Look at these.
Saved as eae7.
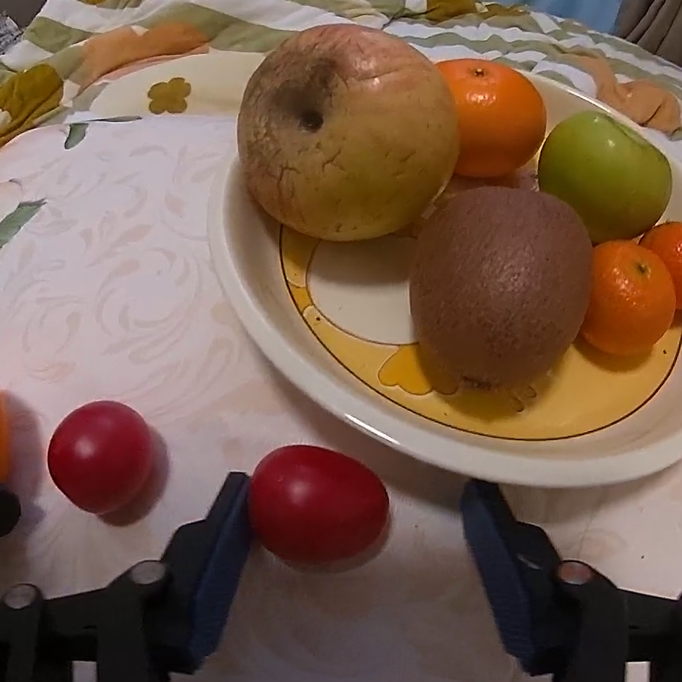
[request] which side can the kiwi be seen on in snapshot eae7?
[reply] Right.
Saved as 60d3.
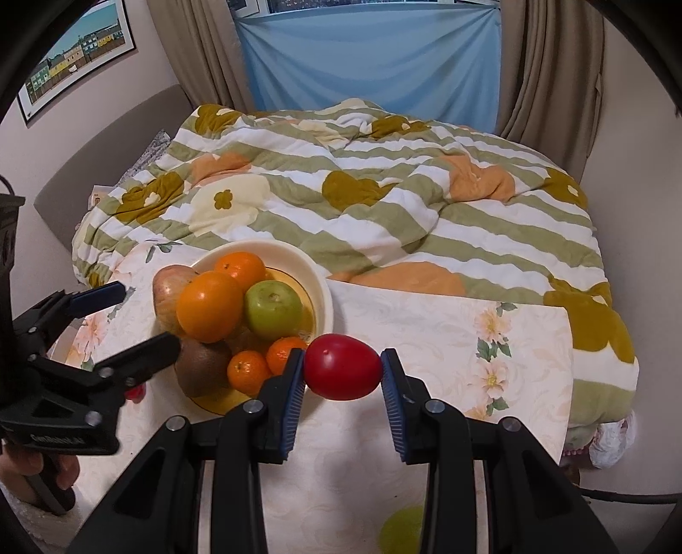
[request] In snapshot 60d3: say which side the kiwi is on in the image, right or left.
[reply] Left.
